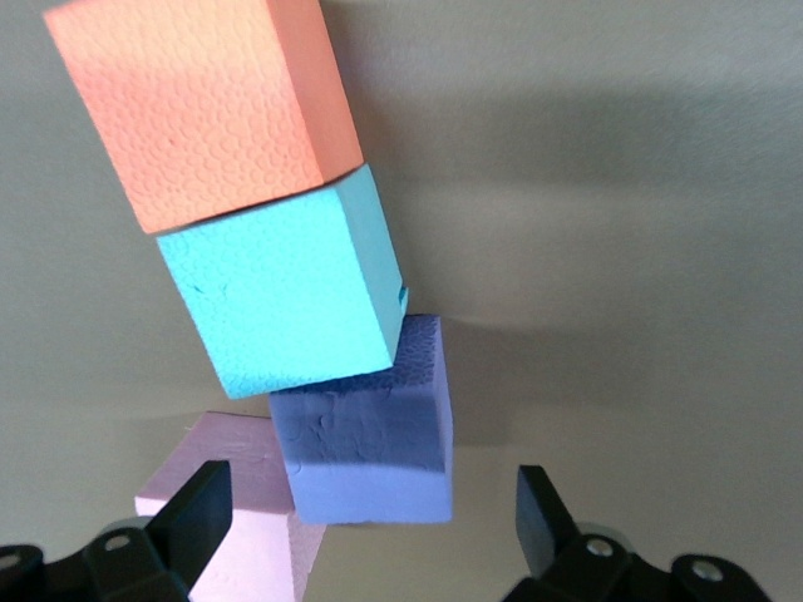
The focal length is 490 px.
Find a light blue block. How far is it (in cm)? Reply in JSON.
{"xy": [291, 286], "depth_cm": 14.8}
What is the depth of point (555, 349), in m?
0.214
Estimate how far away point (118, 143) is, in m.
0.135
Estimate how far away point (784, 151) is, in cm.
17.5
